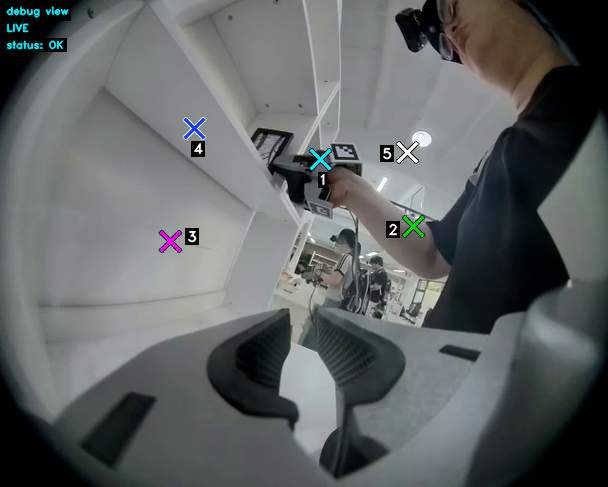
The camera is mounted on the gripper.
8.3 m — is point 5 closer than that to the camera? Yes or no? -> Yes
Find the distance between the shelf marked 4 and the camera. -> 0.164 m
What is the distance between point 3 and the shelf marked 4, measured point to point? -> 0.319 m
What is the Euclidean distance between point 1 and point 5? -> 5.317 m
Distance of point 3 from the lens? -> 0.327 m
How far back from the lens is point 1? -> 0.256 m
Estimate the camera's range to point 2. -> 0.253 m
